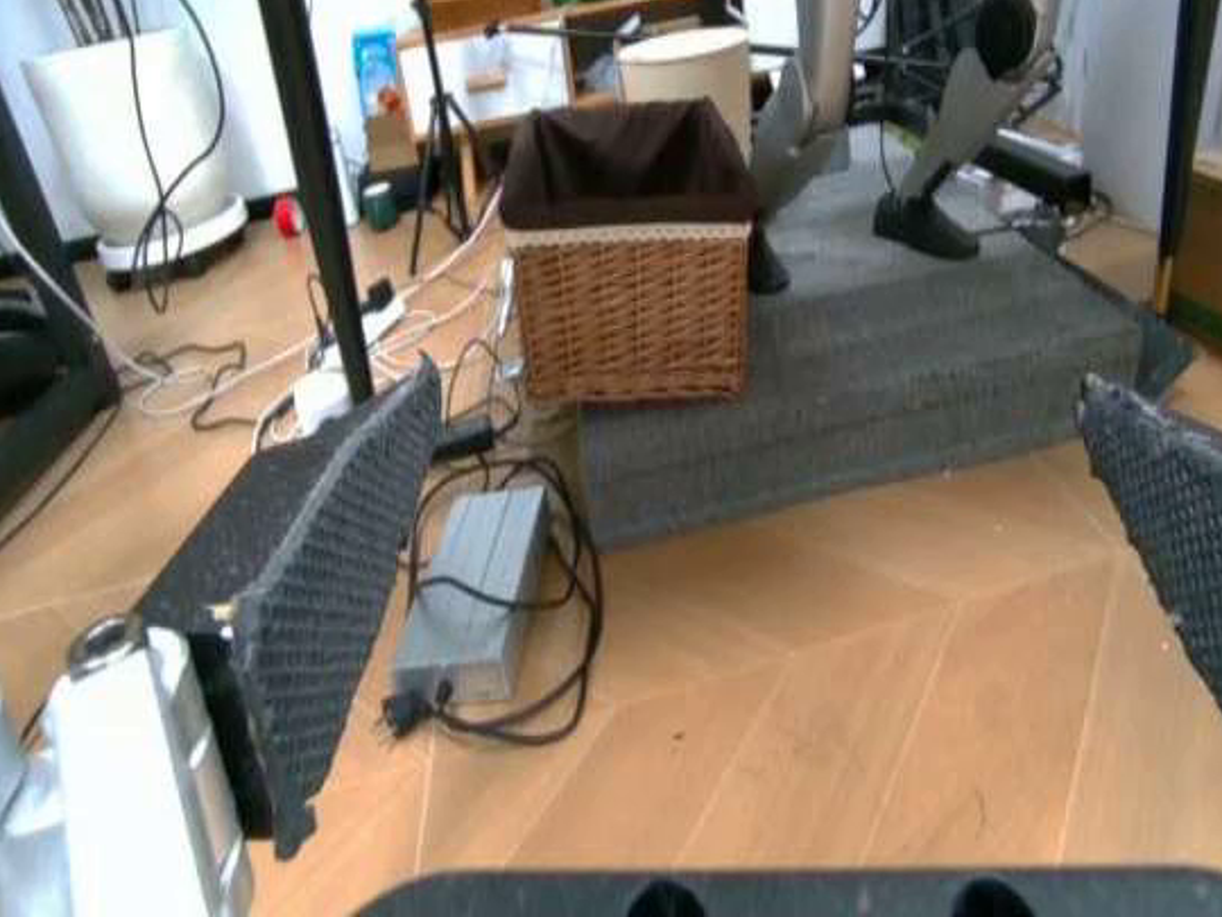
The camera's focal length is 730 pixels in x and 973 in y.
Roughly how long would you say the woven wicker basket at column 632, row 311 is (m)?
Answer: Approximately 0.288 m.
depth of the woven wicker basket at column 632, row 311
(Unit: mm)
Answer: I'd estimate 937 mm.
